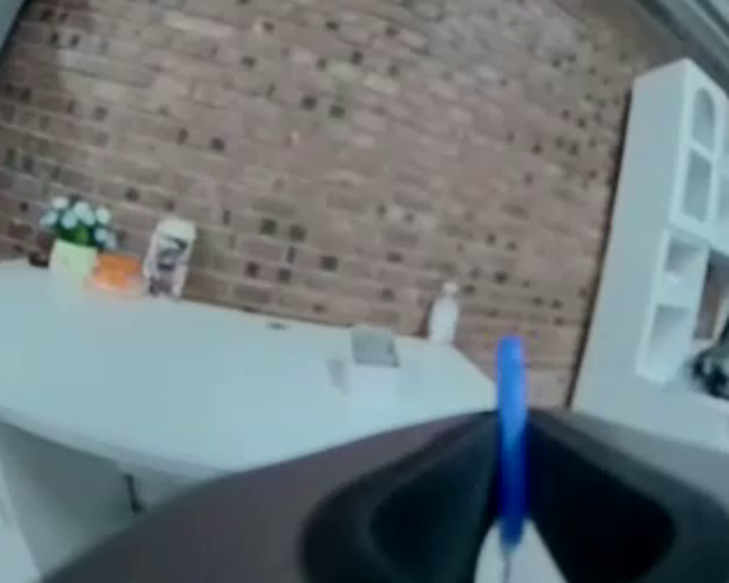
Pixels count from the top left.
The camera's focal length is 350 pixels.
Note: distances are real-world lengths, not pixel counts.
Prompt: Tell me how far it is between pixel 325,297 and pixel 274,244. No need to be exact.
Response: 19 centimeters

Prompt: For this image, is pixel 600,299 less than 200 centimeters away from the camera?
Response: yes

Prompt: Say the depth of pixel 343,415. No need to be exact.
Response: 55 centimeters

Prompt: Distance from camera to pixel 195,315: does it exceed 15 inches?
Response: yes

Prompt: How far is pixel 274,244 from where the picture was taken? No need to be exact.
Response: 97 centimeters

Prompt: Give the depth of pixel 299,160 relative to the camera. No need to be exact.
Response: 93 centimeters

